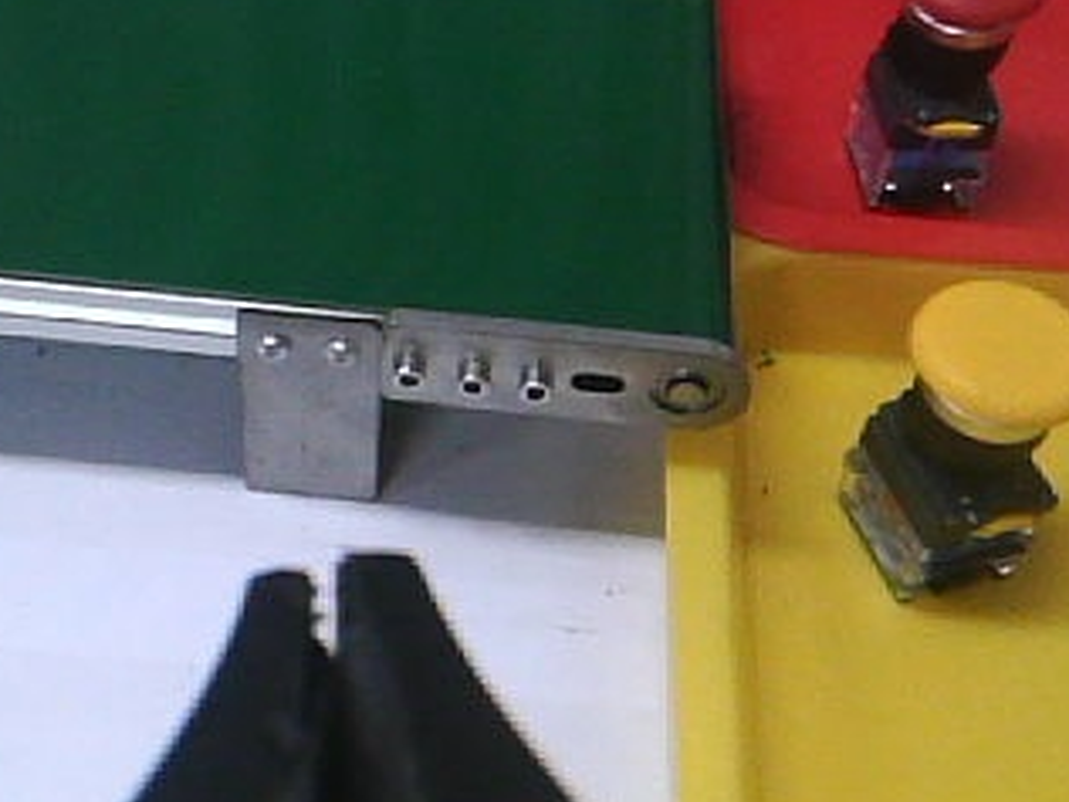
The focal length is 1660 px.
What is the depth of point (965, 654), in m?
0.385
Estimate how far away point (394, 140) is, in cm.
40.5
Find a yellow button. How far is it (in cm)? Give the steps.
Location: (1009, 370)
Edge pixels: (967, 282), (1041, 430)
Span in pixels = √((1041 - 967)² + (430 - 282)²) = 165 px
Real span ≈ 3.6 cm
Depth = focal length · real span / span in pixels = 1660 · 3.6 / 165 = 36.2 cm
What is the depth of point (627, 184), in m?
0.394
